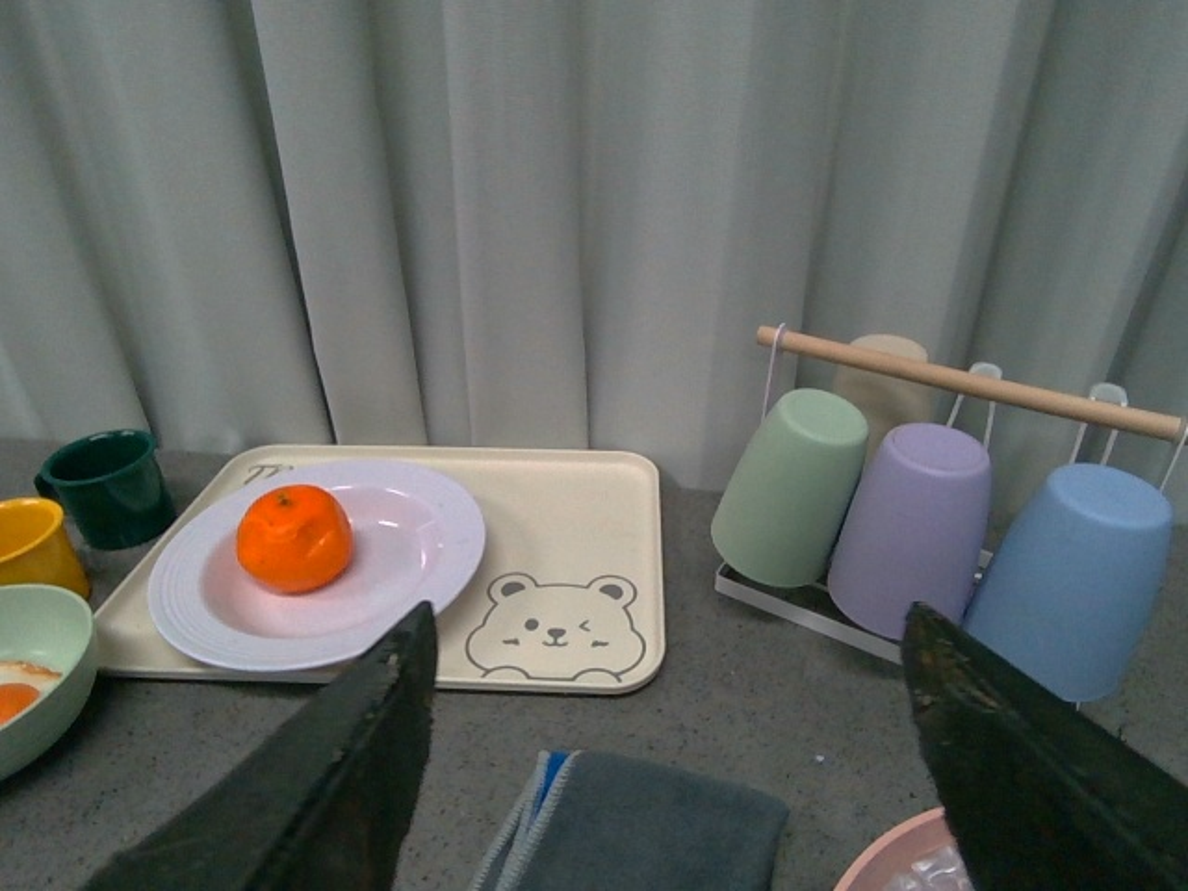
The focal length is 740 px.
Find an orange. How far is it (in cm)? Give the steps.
Location: (294, 537)
Edges: (241, 567), (345, 514)
Size in pixels = sqrt((345 - 241)^2 + (567 - 514)^2) = 117 px
Real size: about 7.6 cm
Depth = focal length * real size / size in pixels = 740 * 7.6 / 117 = 48.1 cm
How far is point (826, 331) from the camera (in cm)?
60.1
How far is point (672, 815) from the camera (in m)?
0.353
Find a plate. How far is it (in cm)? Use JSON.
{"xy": [400, 557], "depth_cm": 55.2}
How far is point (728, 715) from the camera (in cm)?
43.2
